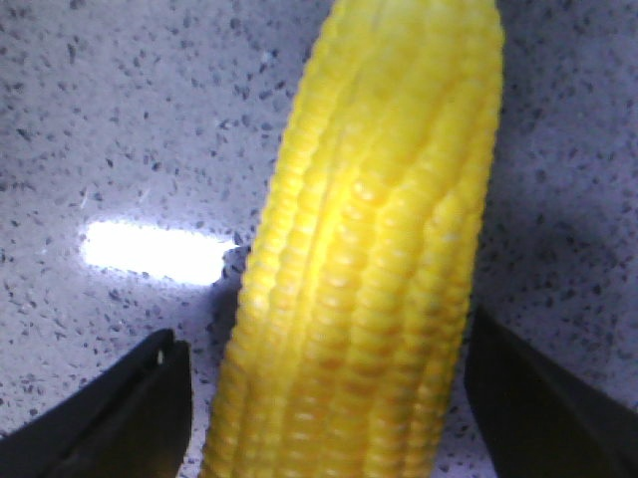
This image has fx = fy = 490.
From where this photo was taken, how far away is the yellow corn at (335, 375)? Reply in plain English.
That's 3.6 in.
